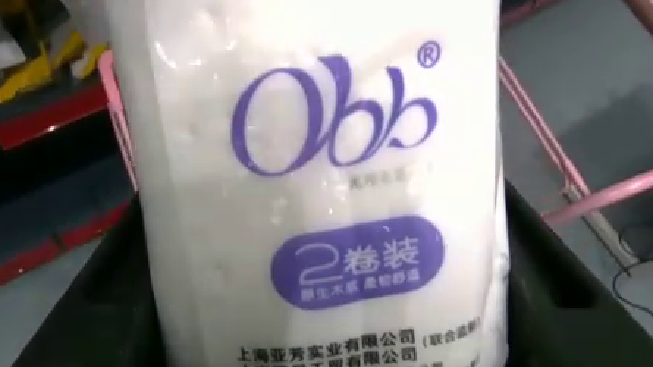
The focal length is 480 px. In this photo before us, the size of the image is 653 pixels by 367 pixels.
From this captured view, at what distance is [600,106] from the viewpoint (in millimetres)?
1772

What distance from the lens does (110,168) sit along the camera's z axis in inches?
41.09

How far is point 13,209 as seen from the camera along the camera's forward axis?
95.5cm

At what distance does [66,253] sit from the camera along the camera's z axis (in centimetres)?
104.9

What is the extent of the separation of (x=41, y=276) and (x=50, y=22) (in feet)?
2.01

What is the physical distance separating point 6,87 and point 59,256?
503 mm

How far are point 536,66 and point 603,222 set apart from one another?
0.60 m

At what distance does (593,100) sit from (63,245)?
1.74m

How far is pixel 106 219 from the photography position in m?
1.02

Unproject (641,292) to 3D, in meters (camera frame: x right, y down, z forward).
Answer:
(0.836, 0.292, 1.369)

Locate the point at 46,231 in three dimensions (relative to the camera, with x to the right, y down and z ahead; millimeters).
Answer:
(-594, 101, 965)

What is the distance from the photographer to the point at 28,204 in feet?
3.17

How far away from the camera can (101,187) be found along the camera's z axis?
102.5 cm

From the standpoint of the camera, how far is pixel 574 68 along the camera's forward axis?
178.2 cm

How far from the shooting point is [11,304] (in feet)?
3.27

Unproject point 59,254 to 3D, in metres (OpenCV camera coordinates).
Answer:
(-0.602, 0.161, 1.031)

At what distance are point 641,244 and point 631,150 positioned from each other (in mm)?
445
